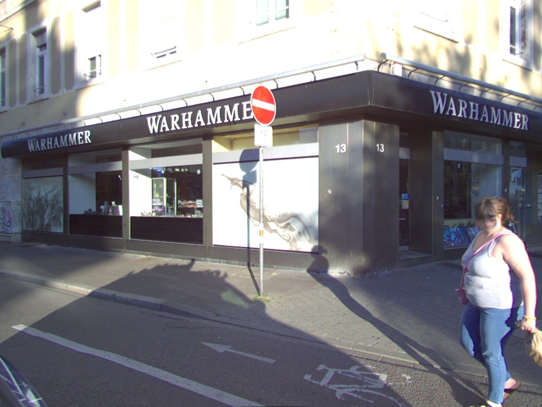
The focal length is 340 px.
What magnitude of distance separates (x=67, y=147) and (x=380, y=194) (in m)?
9.22

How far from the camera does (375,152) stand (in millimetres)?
6366

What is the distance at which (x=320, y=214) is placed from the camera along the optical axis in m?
6.76

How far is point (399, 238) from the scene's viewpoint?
21.9ft

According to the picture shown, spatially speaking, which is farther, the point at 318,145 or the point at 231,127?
the point at 231,127

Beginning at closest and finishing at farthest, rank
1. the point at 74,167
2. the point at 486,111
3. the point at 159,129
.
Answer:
the point at 486,111 < the point at 159,129 < the point at 74,167

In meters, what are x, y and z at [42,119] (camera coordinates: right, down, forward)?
(-8.20, -2.94, 12.25)

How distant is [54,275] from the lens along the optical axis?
299 inches

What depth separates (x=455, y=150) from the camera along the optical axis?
7450mm

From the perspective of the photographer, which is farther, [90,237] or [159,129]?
[90,237]

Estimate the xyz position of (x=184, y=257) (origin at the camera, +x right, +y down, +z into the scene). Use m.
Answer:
(-2.20, 1.33, 8.63)

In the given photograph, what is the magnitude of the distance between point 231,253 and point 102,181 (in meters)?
11.7

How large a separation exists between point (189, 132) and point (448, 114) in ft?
18.3

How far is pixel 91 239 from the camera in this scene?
34.9 feet

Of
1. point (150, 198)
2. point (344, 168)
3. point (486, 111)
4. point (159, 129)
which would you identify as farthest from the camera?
point (150, 198)

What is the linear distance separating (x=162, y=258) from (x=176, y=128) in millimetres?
3420

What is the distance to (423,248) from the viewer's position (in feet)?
24.5

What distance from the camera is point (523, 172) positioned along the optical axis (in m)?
8.92

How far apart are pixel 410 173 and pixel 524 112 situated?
10.7ft

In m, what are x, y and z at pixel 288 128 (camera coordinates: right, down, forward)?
(0.39, -1.57, 7.26)

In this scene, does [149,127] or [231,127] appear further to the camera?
[149,127]

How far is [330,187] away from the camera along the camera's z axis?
261 inches

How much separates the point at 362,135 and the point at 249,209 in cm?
293
